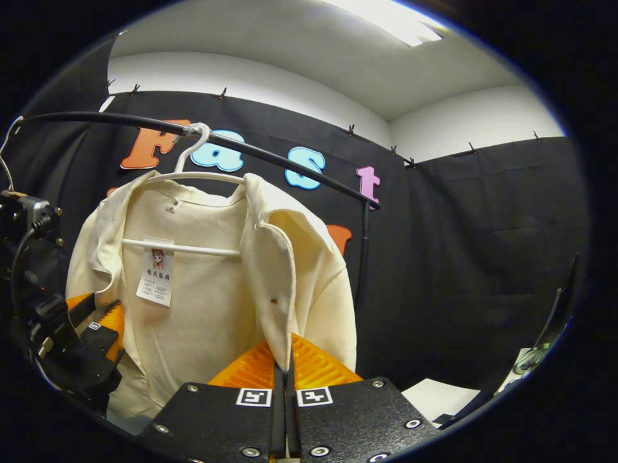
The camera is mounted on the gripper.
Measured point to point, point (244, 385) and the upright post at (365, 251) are 445 millimetres apart.
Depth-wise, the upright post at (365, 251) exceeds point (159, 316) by 304 millimetres.
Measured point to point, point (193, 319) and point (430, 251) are 1310 millimetres apart.
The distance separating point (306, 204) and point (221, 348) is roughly 821 millimetres.
